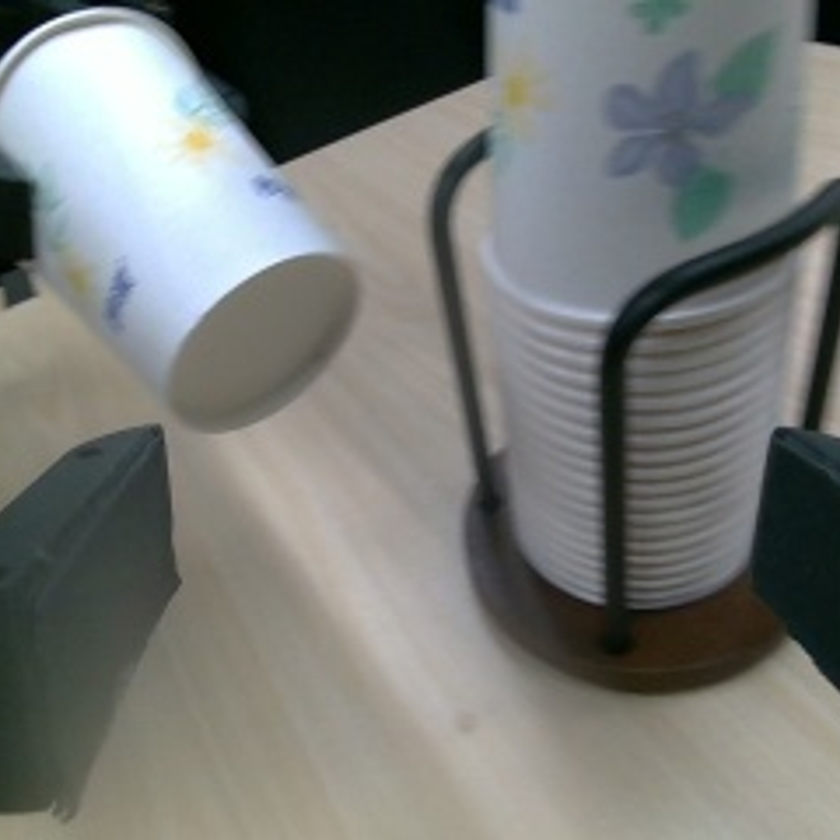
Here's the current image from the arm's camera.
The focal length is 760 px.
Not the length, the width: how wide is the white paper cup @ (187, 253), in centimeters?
5 cm

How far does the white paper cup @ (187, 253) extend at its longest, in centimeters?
10 cm

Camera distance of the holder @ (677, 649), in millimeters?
204 mm

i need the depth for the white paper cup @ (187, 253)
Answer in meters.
0.15 m

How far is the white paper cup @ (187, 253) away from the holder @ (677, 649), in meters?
0.16 m

